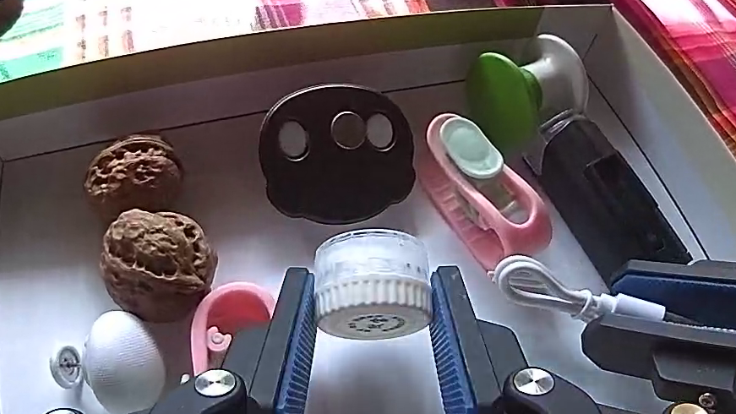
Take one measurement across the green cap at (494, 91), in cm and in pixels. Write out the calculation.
True size: about 3.2 cm
Edge pixels: (470, 67), (536, 133)
Size in the image = sqrt((536 - 470)^2 + (133 - 67)^2) = 93 px
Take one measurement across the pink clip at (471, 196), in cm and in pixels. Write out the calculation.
True size: about 2.6 cm
Edge pixels: (444, 219), (509, 167)
Size in the image = sqrt((509 - 444)^2 + (219 - 167)^2) = 83 px
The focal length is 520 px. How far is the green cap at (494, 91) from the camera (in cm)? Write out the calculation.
Distance from the camera = focal length * true size / size in the image = 520 * 3.2 / 93 = 17.9 cm
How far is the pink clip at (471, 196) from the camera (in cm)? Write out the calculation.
Distance from the camera = focal length * true size / size in the image = 520 * 2.6 / 83 = 16.3 cm
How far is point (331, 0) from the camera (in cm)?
22.0
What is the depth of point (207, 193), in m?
0.152
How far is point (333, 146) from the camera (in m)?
0.147
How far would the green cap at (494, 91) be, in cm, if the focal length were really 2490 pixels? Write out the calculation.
Distance from the camera = focal length * true size / size in the image = 2490 * 3.2 / 93 = 85.7 cm
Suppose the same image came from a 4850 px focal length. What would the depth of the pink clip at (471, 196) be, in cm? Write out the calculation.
Distance from the camera = focal length * true size / size in the image = 4850 * 2.6 / 83 = 151.9 cm
